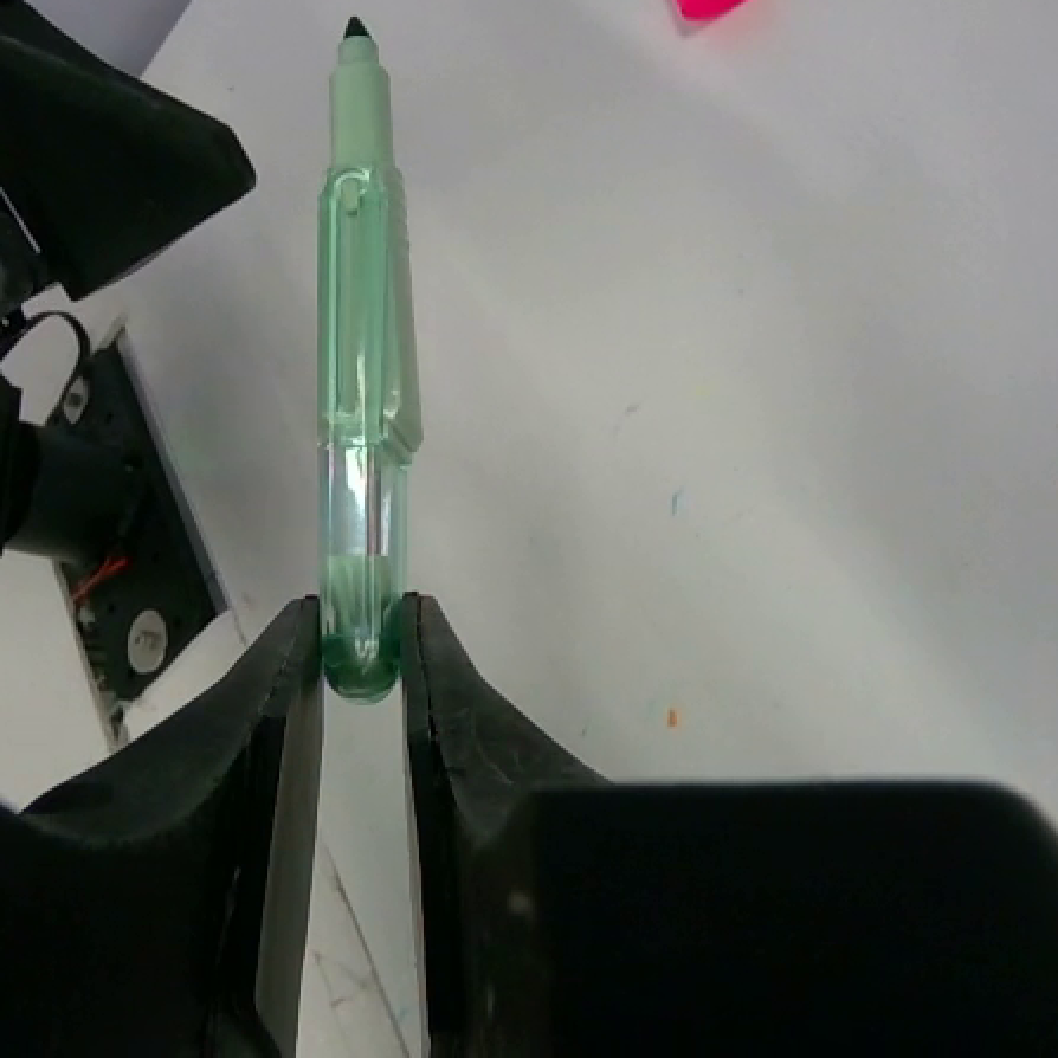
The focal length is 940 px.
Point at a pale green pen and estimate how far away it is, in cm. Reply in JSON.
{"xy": [370, 377], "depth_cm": 13.9}
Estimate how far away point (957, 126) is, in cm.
25.4
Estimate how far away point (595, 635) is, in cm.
29.3
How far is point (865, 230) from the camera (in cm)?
26.5
